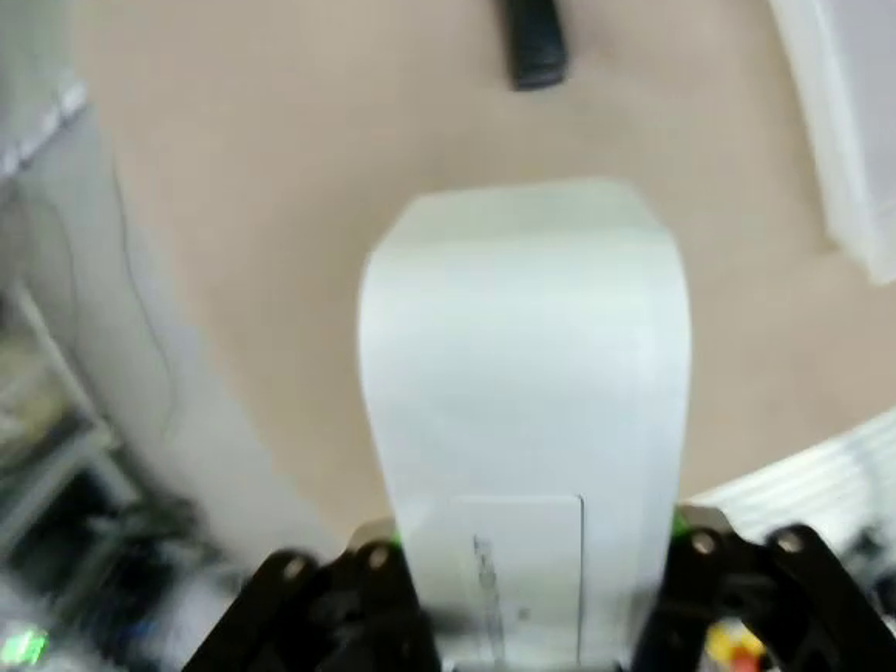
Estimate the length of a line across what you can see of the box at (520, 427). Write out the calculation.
True size ≈ 5.0 cm
Edges: (373, 434), (686, 420)
Size in the image = sqrt((686 - 373)^2 + (434 - 420)^2) = 313 px
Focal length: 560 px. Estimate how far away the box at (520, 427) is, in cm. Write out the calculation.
Distance from the camera = focal length * true size / size in the image = 560 * 5.0 / 313 = 8.9 cm
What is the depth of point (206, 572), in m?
1.67
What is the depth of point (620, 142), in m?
0.34
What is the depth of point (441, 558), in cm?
9.7
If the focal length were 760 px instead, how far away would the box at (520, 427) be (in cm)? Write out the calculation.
Distance from the camera = focal length * true size / size in the image = 760 * 5.0 / 313 = 12.1 cm
